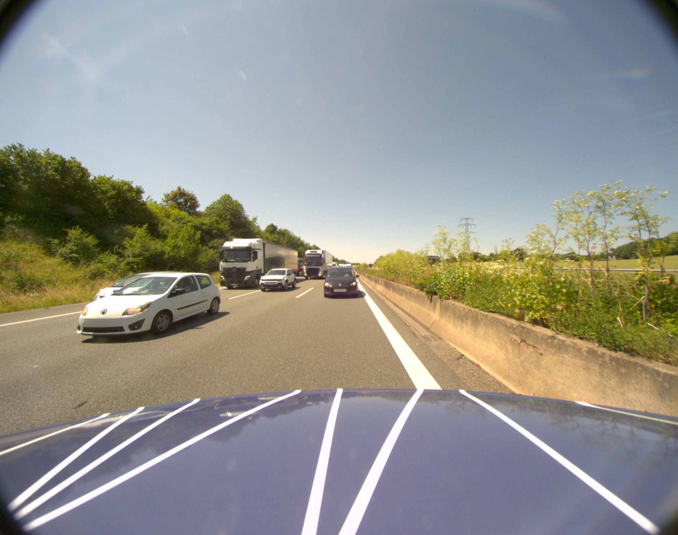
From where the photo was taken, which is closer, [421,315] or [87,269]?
[421,315]

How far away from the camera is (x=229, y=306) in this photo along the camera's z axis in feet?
35.7

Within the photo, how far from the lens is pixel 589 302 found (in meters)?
3.11

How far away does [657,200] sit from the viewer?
2300 millimetres

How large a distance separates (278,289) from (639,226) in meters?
17.6

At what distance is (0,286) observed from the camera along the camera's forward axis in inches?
475

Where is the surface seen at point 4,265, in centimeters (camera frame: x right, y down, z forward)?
(-1960, -25, 1387)

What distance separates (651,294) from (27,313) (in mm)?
18034

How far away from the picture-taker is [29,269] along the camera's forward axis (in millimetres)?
14616

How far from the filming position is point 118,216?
24491 mm

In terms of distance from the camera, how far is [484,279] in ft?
14.7

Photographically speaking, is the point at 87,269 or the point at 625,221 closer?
the point at 625,221

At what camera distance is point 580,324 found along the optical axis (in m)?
2.51

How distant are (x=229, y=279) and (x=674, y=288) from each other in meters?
19.0

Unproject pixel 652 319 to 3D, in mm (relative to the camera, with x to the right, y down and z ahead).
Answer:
(3462, 542, 2642)

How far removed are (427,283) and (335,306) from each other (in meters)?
4.87

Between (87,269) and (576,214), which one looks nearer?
(576,214)

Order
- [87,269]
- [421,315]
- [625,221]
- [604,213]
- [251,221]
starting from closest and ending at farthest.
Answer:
[625,221]
[604,213]
[421,315]
[87,269]
[251,221]

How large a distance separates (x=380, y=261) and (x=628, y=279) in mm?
21999

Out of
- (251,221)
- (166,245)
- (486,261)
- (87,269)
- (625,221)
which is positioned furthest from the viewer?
(251,221)

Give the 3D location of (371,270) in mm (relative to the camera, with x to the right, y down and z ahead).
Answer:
(3369, 29, 25885)

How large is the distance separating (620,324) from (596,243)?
94 cm

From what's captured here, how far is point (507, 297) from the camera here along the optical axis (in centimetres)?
337
